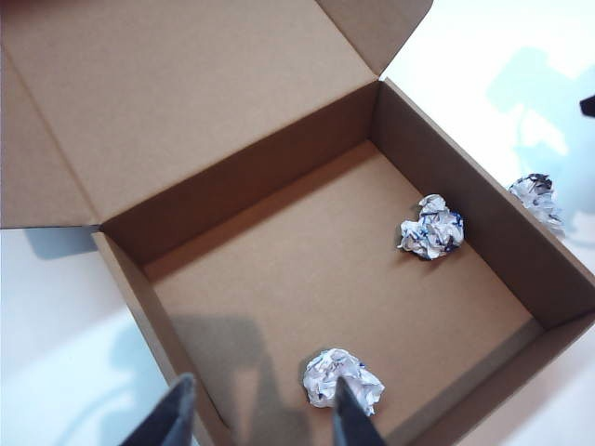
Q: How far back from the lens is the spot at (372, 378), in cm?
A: It's 22.9 cm away.
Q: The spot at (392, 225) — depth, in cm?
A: The depth is 29.7 cm.
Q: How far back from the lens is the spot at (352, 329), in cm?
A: 26.5 cm.
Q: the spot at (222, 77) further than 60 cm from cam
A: no
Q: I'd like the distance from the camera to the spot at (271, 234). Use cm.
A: Roughly 29.2 cm from the viewpoint.
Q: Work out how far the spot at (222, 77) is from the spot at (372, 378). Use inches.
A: The distance is about 7.9 in.
